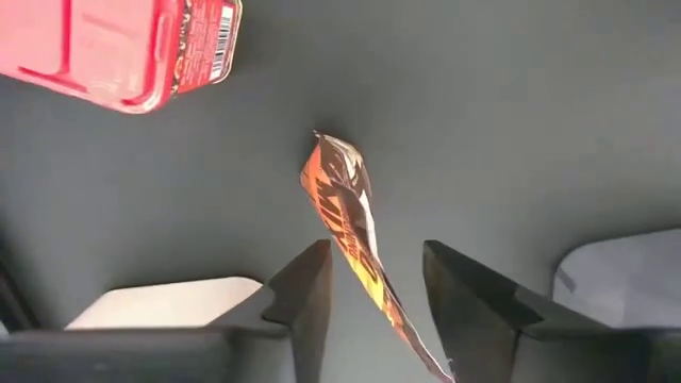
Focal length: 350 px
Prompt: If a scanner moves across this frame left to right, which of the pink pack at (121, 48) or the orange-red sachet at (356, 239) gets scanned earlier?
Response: The pink pack

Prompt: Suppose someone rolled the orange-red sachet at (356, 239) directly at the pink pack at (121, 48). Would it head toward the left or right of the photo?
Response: Left

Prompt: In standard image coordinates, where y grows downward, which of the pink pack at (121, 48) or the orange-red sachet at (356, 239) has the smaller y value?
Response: The pink pack

